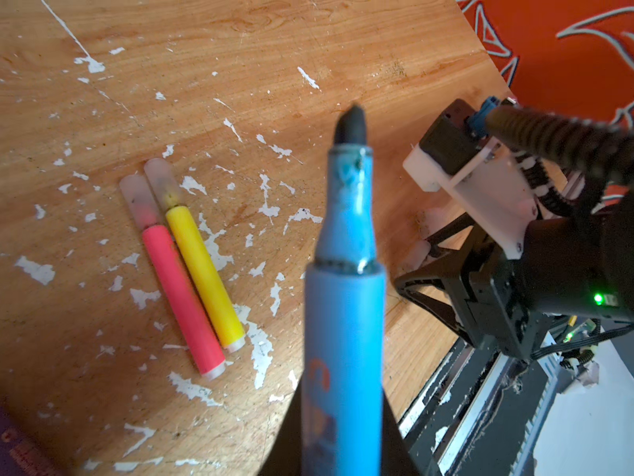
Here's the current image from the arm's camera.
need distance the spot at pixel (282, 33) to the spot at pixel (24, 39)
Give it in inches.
It's about 7.8 inches.
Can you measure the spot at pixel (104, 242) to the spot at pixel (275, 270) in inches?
Roughly 4.4 inches in a straight line.
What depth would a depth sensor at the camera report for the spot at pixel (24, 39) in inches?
It's roughly 7.5 inches from the lens.
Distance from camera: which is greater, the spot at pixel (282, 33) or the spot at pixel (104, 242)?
The spot at pixel (282, 33) is more distant.
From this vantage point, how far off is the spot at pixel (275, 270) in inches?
Its depth is about 8.5 inches.
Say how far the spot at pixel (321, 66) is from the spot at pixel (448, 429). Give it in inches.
Estimated: 14.1 inches.
